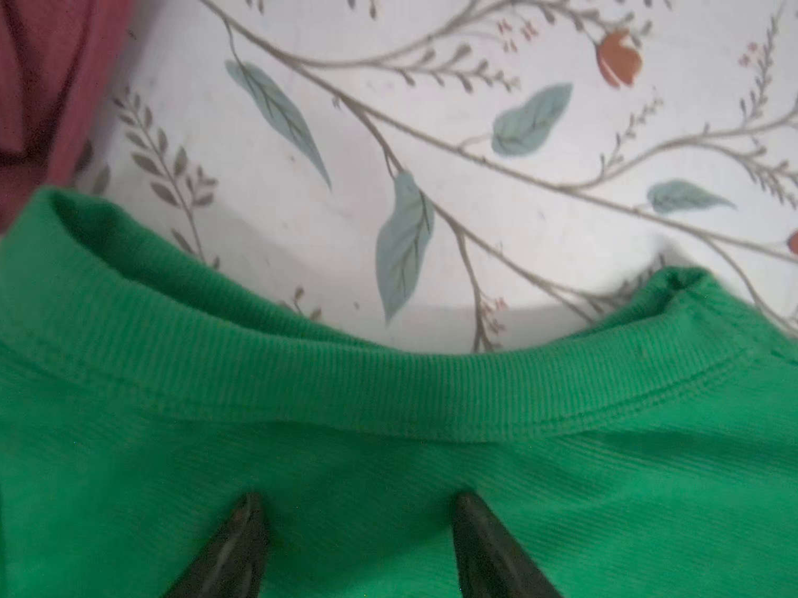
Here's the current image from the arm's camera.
Operator: fingers to the ribbed green cloth seen at <683, 463> how far
(1) 6 centimeters
(2) 9 centimeters
Robot: (2) 9 centimeters
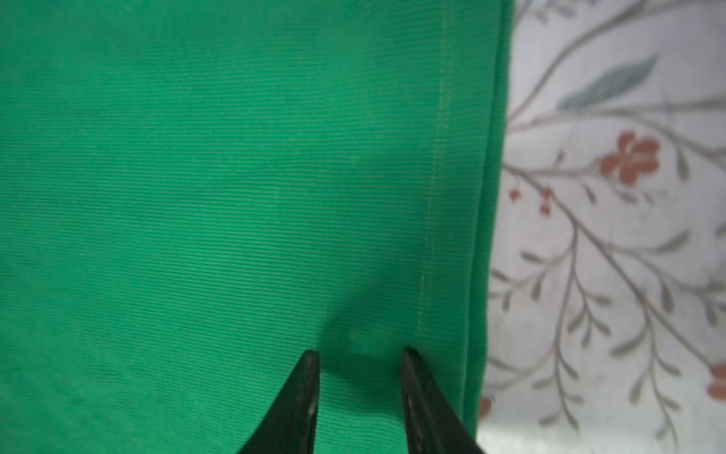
Operator: fingers to the ribbed green cloth seen at <250, 156> how far
(1) 8 centimeters
(2) 14 centimeters
Robot: (1) 8 centimeters
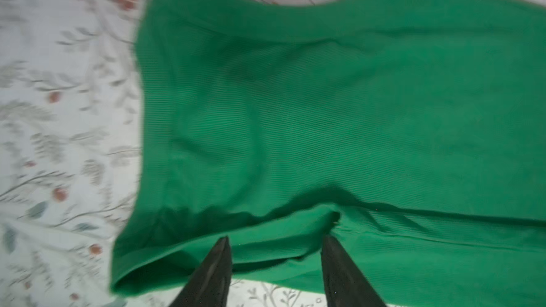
Operator: fingers to the ribbed green cloth seen at <385, 118> how far
(1) 7 centimeters
(2) 13 centimeters
Robot: (2) 13 centimeters
